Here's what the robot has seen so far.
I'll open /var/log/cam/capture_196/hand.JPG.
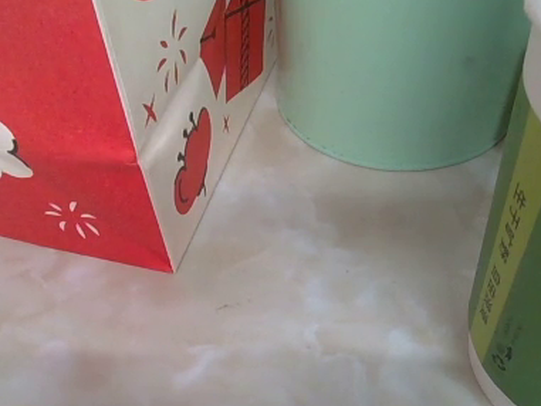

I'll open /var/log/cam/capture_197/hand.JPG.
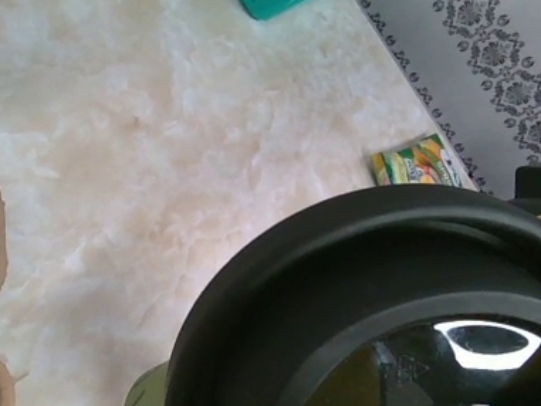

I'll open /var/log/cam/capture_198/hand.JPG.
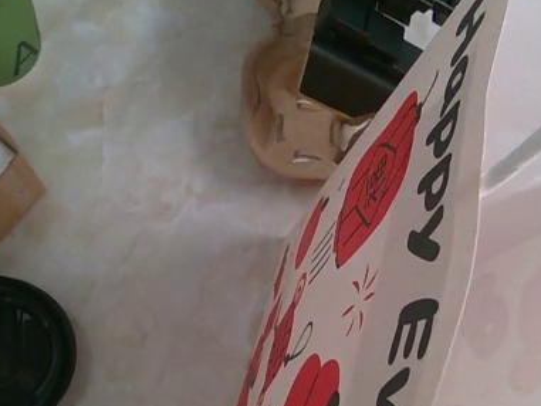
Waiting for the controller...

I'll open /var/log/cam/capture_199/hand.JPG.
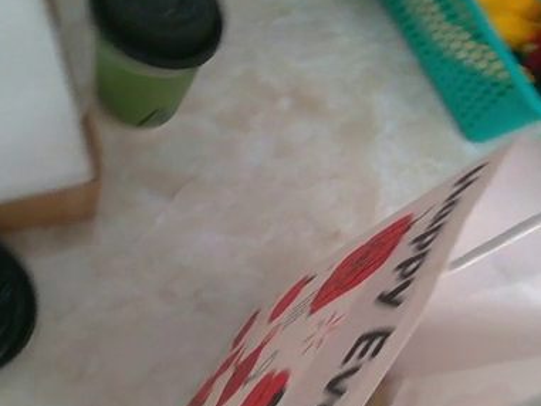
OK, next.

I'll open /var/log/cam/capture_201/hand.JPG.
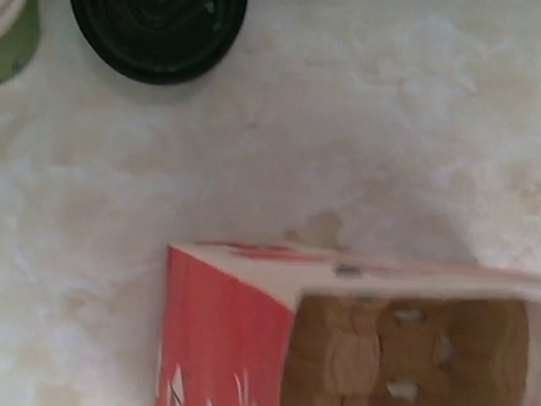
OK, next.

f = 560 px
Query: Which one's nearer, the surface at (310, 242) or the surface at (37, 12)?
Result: the surface at (37, 12)
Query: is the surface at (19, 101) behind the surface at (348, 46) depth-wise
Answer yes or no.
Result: no
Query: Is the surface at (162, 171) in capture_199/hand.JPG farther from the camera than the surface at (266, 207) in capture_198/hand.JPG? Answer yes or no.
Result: yes
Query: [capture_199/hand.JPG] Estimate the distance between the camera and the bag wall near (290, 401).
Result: around 18.1 cm
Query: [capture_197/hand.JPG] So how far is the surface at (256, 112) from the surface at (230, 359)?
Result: around 45.4 cm
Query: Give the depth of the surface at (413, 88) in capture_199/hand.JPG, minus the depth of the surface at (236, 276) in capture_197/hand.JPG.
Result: 49.7 cm
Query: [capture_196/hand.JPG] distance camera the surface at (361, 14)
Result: around 18.9 cm
